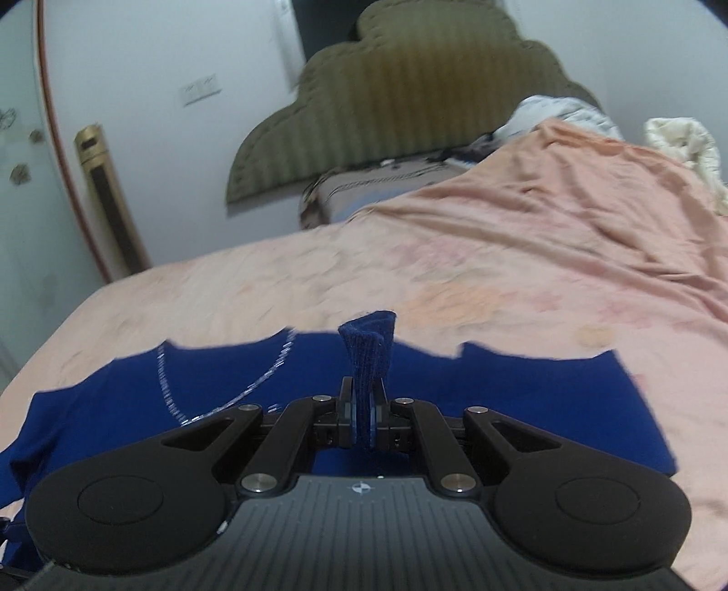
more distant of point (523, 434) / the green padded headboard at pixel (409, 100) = The green padded headboard at pixel (409, 100)
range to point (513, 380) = 9.4 inches
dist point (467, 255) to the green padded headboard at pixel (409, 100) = 44.5 inches
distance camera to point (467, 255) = 16.5 inches
